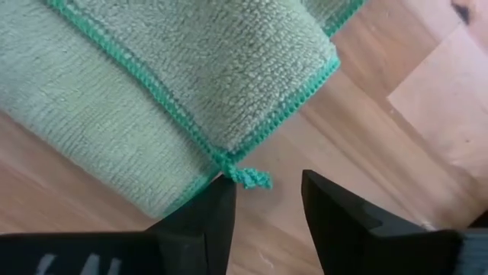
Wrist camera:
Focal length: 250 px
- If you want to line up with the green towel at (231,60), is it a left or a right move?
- Left
